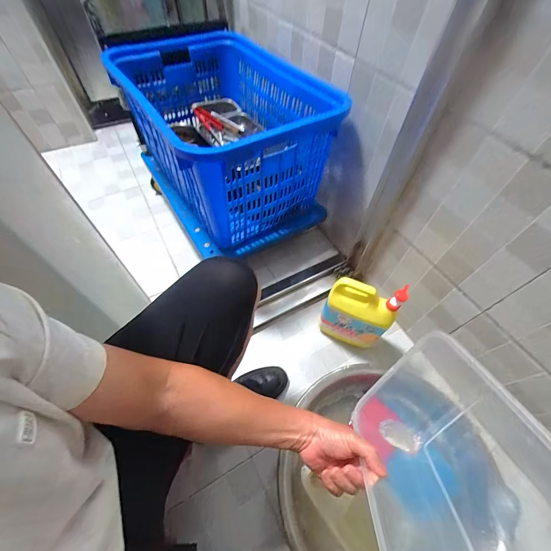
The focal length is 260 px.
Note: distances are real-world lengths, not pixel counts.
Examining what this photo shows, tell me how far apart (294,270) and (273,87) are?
22.93 inches

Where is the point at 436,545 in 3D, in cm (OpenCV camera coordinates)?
(29.9, 50.3, 49.4)

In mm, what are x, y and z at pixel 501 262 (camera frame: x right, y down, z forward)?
(451, -26, 529)

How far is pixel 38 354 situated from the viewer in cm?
23.7

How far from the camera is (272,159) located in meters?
0.619

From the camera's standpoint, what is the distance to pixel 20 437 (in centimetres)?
20.4

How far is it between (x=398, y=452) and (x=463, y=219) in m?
0.534

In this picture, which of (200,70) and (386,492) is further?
(200,70)

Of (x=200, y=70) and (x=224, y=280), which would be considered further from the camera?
(x=200, y=70)

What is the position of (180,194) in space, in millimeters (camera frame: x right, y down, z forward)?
(-316, -272, 885)

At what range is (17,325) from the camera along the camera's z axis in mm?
234

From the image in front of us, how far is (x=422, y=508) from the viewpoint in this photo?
534 mm

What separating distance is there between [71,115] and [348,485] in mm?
1634

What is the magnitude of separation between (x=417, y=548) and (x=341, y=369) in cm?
34.5

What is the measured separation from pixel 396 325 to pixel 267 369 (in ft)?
1.465

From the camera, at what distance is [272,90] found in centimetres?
81.6

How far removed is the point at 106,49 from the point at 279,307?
928mm

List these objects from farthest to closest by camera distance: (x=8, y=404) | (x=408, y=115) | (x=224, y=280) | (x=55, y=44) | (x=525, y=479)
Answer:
(x=55, y=44) → (x=525, y=479) → (x=408, y=115) → (x=224, y=280) → (x=8, y=404)

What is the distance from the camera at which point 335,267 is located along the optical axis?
0.938 metres

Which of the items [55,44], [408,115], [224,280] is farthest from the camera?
[55,44]

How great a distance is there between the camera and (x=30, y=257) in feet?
1.121

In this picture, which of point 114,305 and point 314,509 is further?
point 314,509

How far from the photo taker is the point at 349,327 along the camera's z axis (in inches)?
29.86
